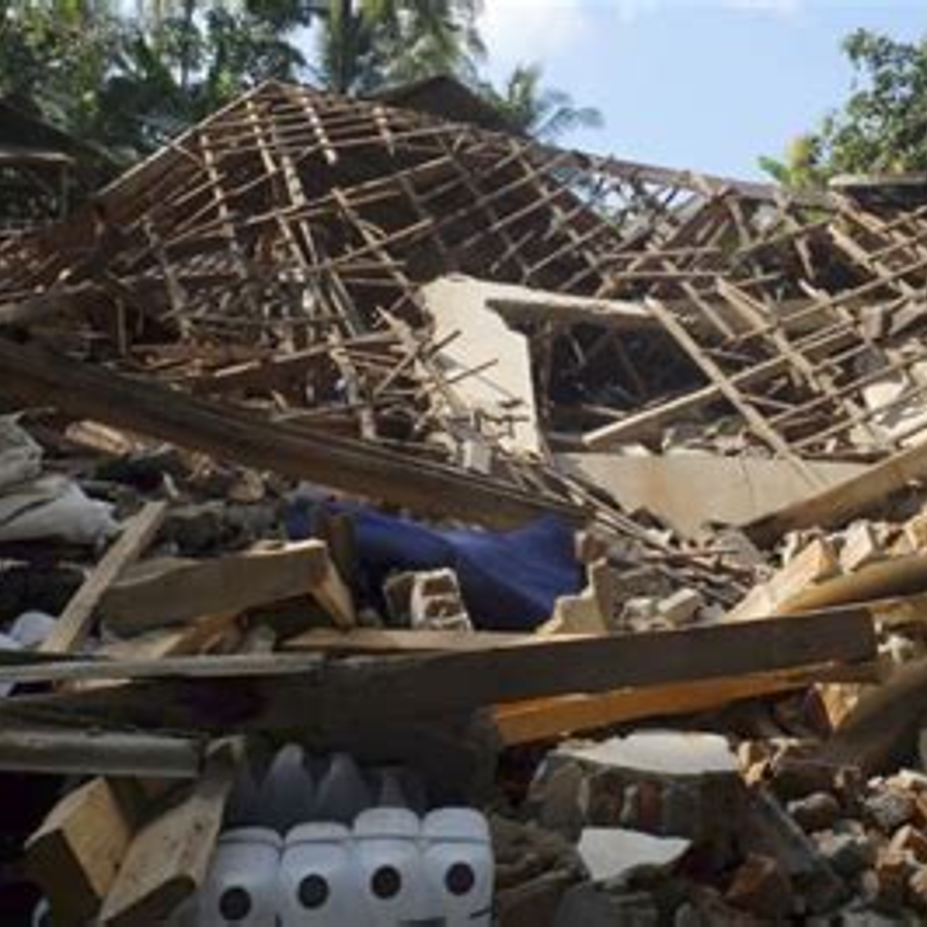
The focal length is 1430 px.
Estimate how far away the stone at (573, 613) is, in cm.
456.2
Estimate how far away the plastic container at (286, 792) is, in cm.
320.7
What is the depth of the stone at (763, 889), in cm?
360.4
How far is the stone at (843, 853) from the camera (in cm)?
398.2
